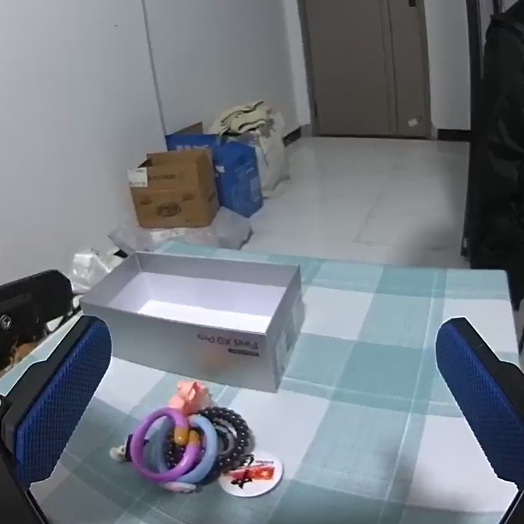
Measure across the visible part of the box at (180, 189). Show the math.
Actual size ≈ 28.6 cm
Opposite edges: (131, 194), (214, 186)
Apparent size = √((214 − 131)² + (194 − 186)²) = 83 px
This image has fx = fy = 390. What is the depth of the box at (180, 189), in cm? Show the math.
Depth = focal length × actual size ÷ apparent size = 390 × 28.6 ÷ 83 = 134.4 cm
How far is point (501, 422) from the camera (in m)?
0.063
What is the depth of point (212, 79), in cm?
176.1
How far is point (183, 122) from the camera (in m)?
1.592
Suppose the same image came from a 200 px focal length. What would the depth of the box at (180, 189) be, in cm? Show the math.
Depth = focal length × actual size ÷ apparent size = 200 × 28.6 ÷ 83 = 68.9 cm
